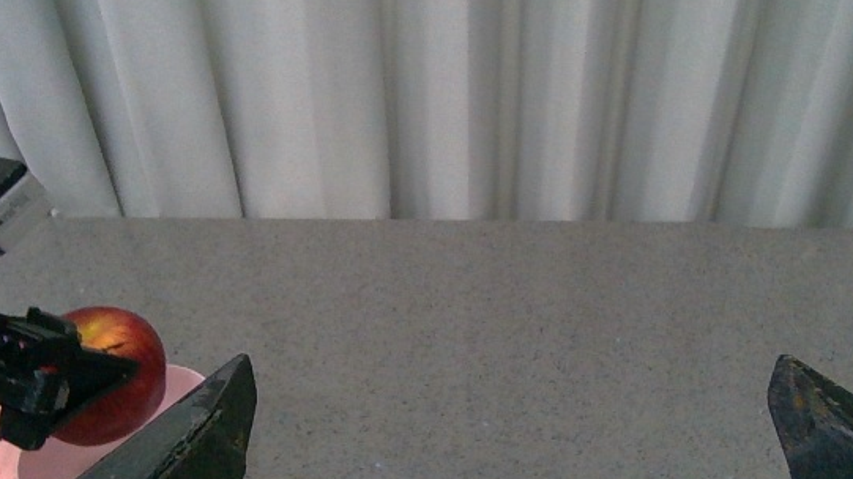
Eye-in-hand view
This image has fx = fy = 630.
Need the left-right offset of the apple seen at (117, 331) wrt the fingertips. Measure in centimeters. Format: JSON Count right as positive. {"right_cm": -19.6}
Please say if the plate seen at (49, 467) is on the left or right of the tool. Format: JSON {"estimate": "left"}
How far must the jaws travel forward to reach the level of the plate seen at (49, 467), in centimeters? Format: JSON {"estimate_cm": 19.1}
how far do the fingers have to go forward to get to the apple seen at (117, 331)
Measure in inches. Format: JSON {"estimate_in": 7.9}
